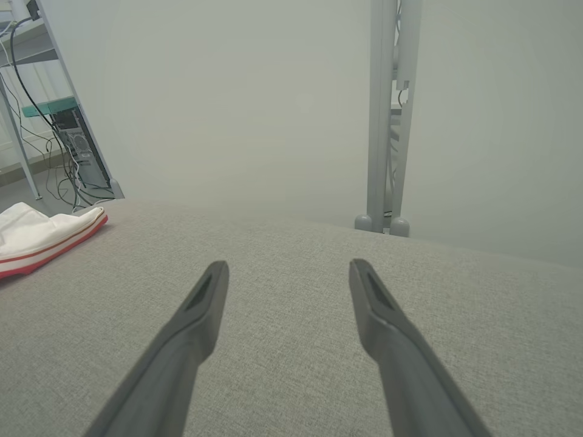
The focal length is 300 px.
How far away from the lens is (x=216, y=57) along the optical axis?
67.8 centimetres

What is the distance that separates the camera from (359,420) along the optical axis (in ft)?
0.549

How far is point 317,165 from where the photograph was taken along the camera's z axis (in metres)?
0.677

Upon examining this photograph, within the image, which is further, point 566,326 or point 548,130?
point 548,130

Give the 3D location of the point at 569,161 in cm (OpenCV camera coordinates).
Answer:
(42.3, -8.8, 46.0)

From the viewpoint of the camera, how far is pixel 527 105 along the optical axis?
0.460 m

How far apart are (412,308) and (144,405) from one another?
23.4 centimetres

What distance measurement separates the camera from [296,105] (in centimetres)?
63.6

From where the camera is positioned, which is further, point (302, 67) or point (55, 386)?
point (302, 67)

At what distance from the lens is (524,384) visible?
179 millimetres

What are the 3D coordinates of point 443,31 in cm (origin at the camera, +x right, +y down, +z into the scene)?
(23.0, -28.4, 47.6)

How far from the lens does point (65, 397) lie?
0.651 feet

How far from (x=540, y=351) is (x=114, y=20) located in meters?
1.038

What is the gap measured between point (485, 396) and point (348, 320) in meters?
0.099

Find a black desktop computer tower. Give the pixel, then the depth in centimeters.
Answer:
[79, 151], 143.5 centimeters

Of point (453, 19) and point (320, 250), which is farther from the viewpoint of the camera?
point (453, 19)

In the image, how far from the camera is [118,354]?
0.227 m

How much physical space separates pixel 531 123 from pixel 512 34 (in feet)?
0.428
